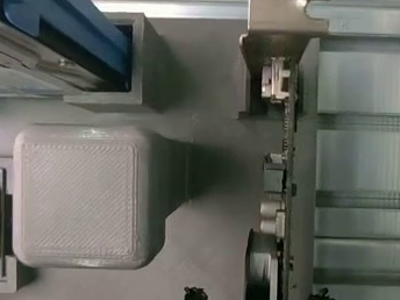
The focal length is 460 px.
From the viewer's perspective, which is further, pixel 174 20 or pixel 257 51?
pixel 174 20

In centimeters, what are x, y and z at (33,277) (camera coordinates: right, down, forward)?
(-8.4, 6.5, 23.6)

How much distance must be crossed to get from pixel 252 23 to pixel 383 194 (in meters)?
0.154

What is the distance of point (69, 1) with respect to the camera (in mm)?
133

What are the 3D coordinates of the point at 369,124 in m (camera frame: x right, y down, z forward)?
(0.087, -0.013, 0.229)

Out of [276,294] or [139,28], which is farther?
[139,28]

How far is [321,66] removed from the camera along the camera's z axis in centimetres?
23.1

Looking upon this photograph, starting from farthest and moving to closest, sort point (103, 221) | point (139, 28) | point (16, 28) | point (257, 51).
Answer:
point (139, 28) > point (257, 51) > point (16, 28) > point (103, 221)

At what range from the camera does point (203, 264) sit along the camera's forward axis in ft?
0.754

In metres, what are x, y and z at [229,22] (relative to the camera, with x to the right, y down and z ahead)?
(0.015, -0.063, 0.229)

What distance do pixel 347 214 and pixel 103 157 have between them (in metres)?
0.172

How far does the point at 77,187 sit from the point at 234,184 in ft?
0.474

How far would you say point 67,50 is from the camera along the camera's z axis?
142 millimetres

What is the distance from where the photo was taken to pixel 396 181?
8.93 inches

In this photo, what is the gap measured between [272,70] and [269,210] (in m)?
0.048

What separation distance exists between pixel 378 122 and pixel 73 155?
0.591ft

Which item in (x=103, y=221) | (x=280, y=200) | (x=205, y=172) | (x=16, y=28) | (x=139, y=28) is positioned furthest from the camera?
(x=205, y=172)

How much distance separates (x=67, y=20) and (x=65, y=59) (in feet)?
0.052

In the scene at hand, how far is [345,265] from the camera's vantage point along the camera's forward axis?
9.04 inches

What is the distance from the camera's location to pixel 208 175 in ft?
0.753

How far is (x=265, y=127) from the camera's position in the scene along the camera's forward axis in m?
0.227

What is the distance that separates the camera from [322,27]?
0.105 meters

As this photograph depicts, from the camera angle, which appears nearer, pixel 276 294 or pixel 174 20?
pixel 276 294
